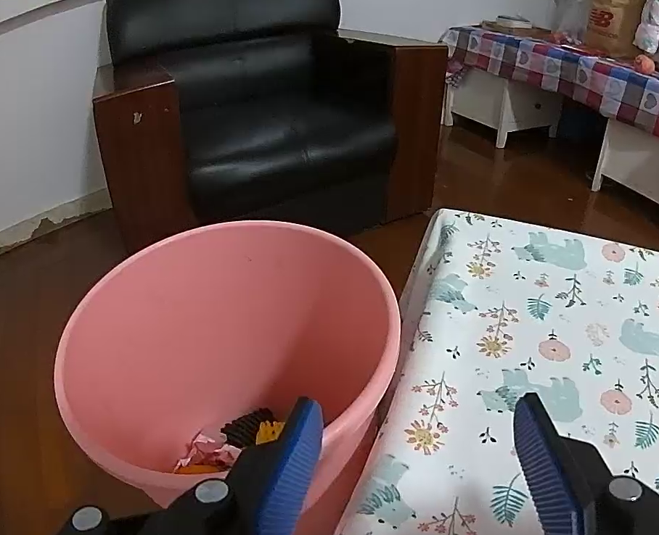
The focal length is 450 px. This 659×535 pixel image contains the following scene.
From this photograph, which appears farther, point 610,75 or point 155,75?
point 610,75

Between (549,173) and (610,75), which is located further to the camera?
(549,173)

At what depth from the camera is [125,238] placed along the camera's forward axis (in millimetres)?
961

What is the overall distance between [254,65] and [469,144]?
1.10 m

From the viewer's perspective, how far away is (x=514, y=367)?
0.27m

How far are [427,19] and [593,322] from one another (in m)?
1.96

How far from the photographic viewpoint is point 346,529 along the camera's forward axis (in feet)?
0.62

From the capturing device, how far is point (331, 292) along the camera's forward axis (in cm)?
34.3

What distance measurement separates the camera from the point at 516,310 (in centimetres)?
31.0

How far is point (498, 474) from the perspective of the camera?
20.7cm

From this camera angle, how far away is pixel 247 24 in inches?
51.13

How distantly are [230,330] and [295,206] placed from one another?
77.1 centimetres

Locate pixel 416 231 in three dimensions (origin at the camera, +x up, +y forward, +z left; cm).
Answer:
(10.9, 132.6, -26.1)

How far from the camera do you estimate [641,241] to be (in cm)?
124.8

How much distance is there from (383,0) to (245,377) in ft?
5.88

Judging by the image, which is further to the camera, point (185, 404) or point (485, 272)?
point (185, 404)

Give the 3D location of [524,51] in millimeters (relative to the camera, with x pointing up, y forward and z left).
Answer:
(918, 1572, -759)

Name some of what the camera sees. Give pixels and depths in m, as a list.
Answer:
- pink bin (220, 338): 0.391 m
- checked cloth (582, 76): 1.376 m
- black sofa (255, 106): 1.299 m
